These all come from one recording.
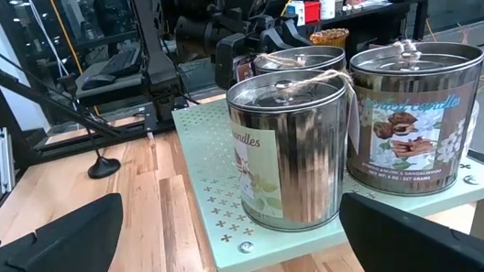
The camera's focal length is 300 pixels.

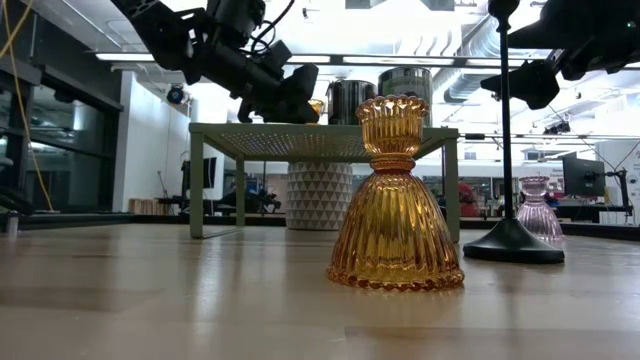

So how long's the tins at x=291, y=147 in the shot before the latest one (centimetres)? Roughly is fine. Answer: 10 centimetres
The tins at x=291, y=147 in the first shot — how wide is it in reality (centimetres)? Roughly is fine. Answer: 7 centimetres
